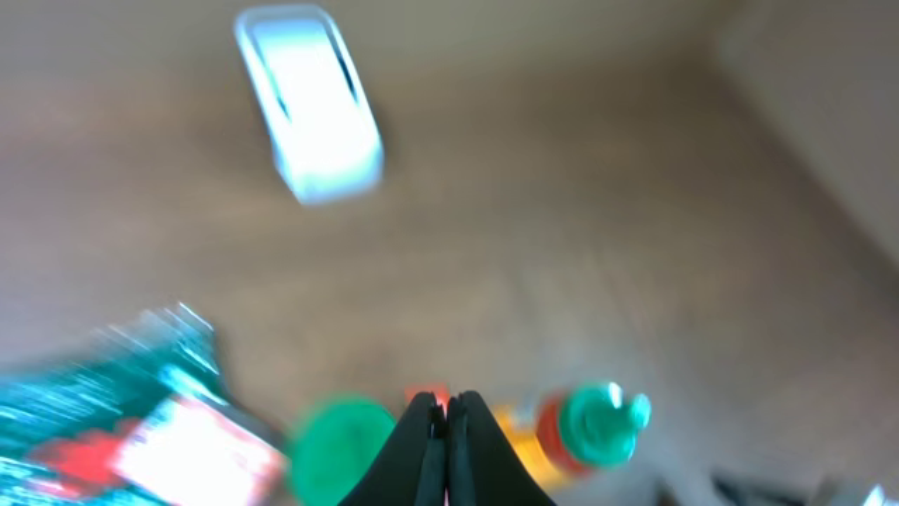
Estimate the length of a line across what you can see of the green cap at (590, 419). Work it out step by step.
True span ≈ 3.8 cm
Edges: (562, 408), (636, 437)
Span in pixels = √((636 − 562)² + (437 − 408)²) = 79 px
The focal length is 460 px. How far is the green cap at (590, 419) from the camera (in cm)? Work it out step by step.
Depth = focal length × true span / span in pixels = 460 × 3.8 / 79 = 22.1 cm
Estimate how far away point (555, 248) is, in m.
0.45
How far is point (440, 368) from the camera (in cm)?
36.3
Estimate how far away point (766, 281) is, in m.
0.52
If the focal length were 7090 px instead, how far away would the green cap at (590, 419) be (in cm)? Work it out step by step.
Depth = focal length × true span / span in pixels = 7090 × 3.8 / 79 = 341.0 cm
